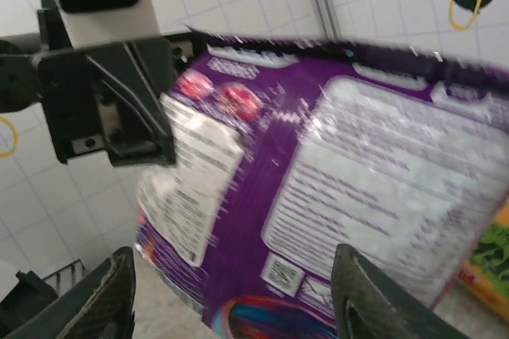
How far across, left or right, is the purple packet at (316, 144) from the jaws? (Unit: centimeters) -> 2.5 centimeters right
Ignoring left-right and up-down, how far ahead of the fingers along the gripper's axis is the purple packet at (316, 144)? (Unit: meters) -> roughly 0.029 meters
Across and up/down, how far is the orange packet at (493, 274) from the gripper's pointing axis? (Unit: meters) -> 0.264 meters right, 0.218 meters down
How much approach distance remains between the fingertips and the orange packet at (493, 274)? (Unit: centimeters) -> roughly 20.1 centimeters
